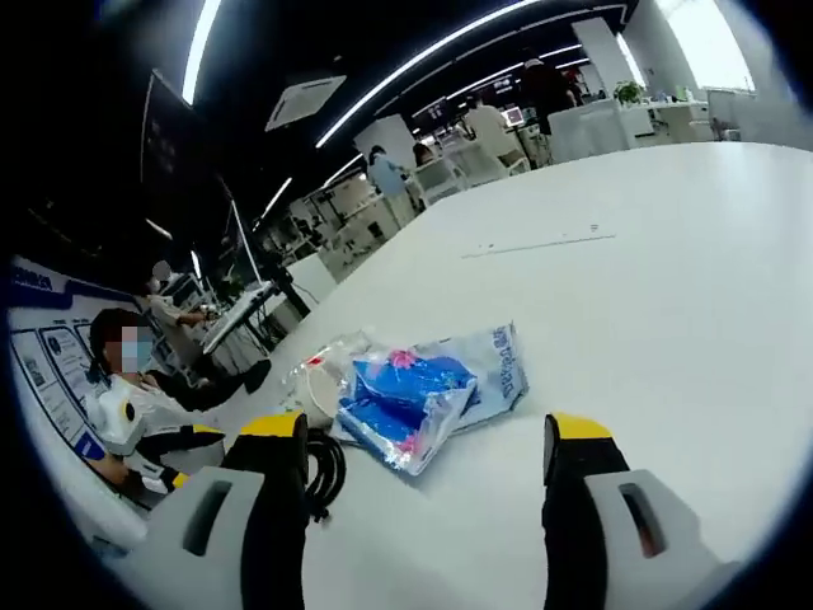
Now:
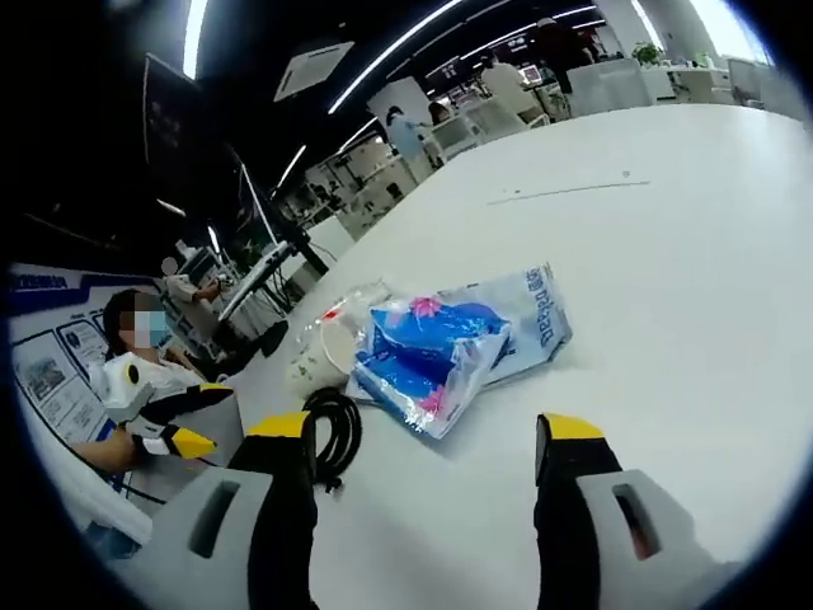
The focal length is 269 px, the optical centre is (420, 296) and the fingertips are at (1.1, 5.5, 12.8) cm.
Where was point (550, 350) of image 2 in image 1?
[511, 401]
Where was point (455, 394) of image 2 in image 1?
[428, 438]
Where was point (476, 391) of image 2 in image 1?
[446, 436]
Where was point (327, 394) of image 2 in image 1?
[312, 434]
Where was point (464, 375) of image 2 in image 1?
[435, 423]
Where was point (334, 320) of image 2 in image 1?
[319, 367]
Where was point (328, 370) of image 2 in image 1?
[314, 413]
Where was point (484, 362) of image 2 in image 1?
[453, 411]
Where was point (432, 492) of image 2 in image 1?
[411, 521]
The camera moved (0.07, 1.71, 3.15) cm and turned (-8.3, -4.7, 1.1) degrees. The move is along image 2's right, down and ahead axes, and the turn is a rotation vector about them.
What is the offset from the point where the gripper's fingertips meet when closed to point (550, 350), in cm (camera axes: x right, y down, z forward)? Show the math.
Match in image 1: (511, 401)
Lens distortion: too large to triangulate
Depth by eye ≈ 16.8 cm
Right of the camera ≈ 9.0 cm
Down from the camera ≈ 3.7 cm
From the fingertips = (right, down, depth) - fingertips = (9.0, 3.7, 16.8) - (1.1, 5.5, 12.8) = (7.9, -1.8, 4.0) cm
Between the fingers? no
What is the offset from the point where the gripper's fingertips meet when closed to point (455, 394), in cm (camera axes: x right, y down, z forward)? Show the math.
Match in image 1: (428, 438)
Lens distortion: small
Corrected for the turn = (428, 438) rotated by (8.3, 4.7, -1.1) degrees = (451, 392)
Disparity in x = 451 - 455 = -4 px, too small to triangulate
Depth by eye ≈ 16.5 cm
Right of the camera ≈ 2.3 cm
Down from the camera ≈ 6.4 cm
From the fingertips = (right, down, depth) - fingertips = (2.3, 6.4, 16.5) - (1.1, 5.5, 12.8) = (1.2, 0.9, 3.7) cm
Between the fingers? no
